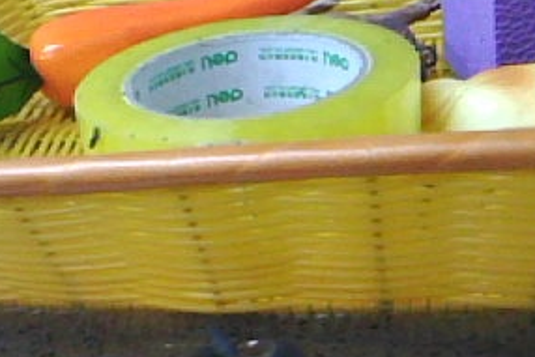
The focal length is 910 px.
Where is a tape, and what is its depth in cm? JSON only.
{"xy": [292, 77], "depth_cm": 33.7}
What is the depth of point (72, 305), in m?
0.278
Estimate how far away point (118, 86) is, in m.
0.301
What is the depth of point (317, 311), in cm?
26.2
